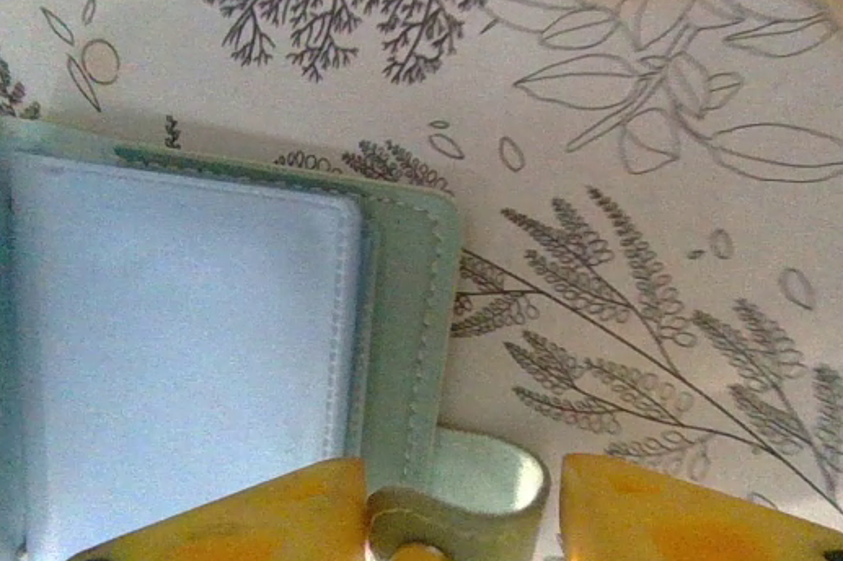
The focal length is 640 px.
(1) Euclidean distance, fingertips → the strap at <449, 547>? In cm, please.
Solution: I estimate 1.0 cm.
